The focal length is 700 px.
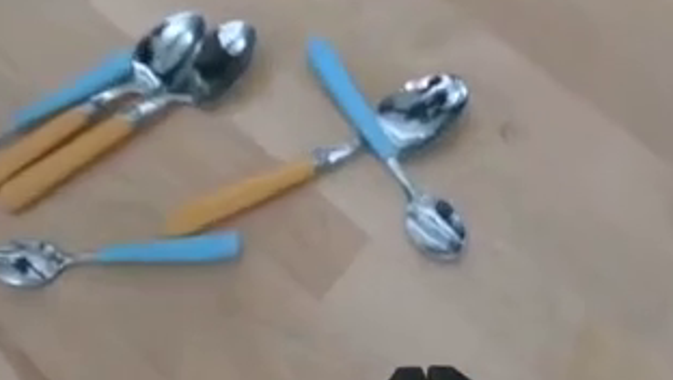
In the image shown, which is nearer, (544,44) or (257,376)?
(257,376)

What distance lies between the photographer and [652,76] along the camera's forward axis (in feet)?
1.33

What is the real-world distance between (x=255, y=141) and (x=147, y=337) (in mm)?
134

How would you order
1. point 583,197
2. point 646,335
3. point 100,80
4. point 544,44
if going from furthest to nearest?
point 100,80
point 544,44
point 583,197
point 646,335

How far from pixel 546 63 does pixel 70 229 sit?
30.5 centimetres

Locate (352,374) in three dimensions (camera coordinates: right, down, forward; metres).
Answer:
(0.009, 0.102, 0.378)

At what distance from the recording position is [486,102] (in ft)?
1.37

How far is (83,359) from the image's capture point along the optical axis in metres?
0.41

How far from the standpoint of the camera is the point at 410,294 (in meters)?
0.39

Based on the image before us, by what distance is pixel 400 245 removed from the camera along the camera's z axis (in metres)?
0.40

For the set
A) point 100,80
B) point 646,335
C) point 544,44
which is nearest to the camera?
point 646,335

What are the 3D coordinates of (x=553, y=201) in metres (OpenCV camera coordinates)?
(0.122, 0.007, 0.391)

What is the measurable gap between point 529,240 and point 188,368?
0.21 meters

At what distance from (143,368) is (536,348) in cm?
22.3

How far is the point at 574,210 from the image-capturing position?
1.273 ft

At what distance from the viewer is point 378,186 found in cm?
41.0

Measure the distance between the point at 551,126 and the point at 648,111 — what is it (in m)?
0.06

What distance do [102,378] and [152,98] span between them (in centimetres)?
17.4

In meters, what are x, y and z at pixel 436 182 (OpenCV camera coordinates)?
(0.058, -0.004, 0.406)

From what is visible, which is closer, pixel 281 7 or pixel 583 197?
pixel 583 197

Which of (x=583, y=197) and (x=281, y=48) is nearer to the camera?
(x=583, y=197)

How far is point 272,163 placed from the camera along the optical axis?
1.397 feet

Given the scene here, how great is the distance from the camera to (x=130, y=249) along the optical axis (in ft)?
1.37
